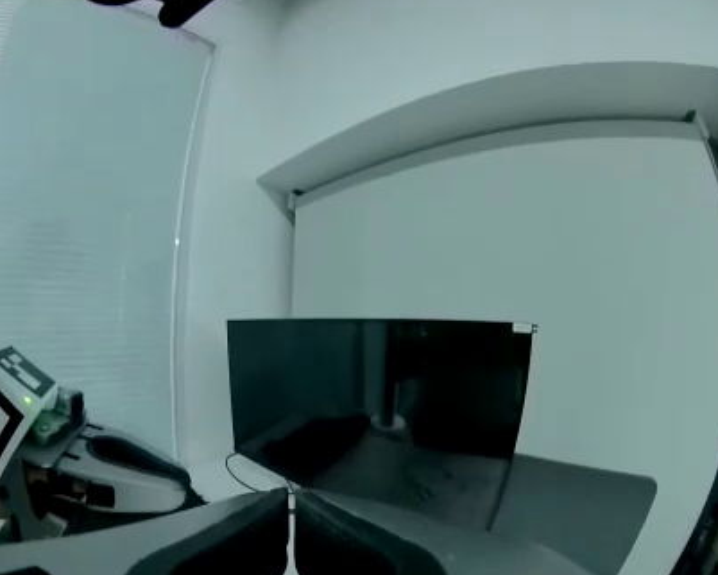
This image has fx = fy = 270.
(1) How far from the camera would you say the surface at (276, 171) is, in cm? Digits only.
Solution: 98.3
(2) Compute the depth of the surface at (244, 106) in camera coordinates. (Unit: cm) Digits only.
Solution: 102.5
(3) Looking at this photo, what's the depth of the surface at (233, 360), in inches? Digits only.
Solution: 24.7
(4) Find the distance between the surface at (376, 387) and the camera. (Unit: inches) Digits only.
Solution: 17.0
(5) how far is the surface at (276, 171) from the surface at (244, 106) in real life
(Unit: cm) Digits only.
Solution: 37.1
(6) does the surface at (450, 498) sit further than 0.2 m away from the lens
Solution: Yes.
